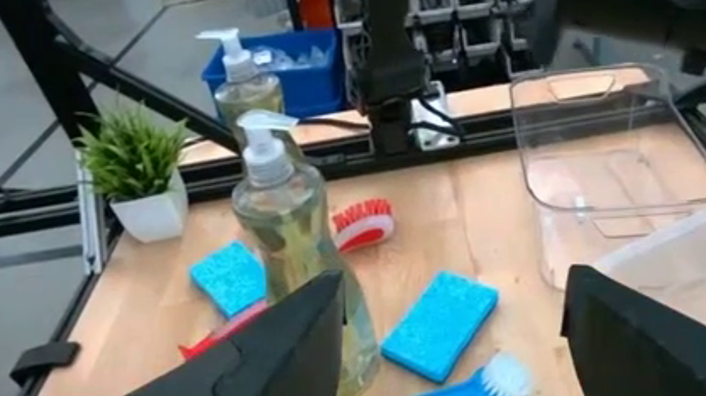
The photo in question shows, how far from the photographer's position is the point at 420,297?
1.641 ft

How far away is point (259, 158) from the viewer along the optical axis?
1.128ft

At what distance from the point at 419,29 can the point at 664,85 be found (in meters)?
1.75

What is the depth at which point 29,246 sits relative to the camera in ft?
7.46

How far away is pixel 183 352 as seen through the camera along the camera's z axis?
20.27 inches

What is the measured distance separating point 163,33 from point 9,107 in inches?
49.14

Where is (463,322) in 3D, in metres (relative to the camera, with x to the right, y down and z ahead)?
(0.096, 0.108, 0.467)

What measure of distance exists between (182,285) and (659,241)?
18.88 inches

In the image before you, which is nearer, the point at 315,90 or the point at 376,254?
the point at 376,254

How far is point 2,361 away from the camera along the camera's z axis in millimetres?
1761

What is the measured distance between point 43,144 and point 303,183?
3.18m

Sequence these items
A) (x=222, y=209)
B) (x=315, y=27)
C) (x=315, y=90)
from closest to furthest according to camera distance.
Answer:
(x=222, y=209) < (x=315, y=90) < (x=315, y=27)

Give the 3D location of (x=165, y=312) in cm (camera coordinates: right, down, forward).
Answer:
(-19.3, 11.9, 58.1)

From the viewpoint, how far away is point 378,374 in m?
0.46

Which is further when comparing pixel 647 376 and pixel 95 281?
pixel 95 281

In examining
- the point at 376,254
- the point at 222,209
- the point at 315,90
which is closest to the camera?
the point at 376,254

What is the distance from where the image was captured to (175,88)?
3273 mm

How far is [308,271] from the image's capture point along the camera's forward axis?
0.39 meters

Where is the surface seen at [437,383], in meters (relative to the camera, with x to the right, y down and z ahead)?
(0.070, 0.151, 0.439)

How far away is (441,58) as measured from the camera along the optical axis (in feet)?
7.63

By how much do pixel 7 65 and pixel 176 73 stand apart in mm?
1561

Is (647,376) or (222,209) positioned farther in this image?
(222,209)

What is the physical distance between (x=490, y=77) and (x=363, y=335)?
7.041 feet
